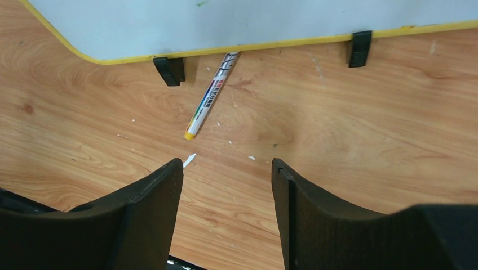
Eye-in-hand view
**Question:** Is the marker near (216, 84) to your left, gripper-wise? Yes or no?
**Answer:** yes

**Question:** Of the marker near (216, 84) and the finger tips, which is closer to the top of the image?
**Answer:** the marker near (216, 84)

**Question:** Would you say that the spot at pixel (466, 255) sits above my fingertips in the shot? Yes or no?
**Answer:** no

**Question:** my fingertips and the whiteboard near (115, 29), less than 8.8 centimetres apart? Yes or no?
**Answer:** no

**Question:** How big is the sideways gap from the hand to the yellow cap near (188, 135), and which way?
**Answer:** 4.2 centimetres left

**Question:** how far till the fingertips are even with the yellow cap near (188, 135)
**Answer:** 7.2 centimetres

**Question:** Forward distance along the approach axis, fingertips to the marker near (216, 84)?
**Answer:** 9.9 centimetres

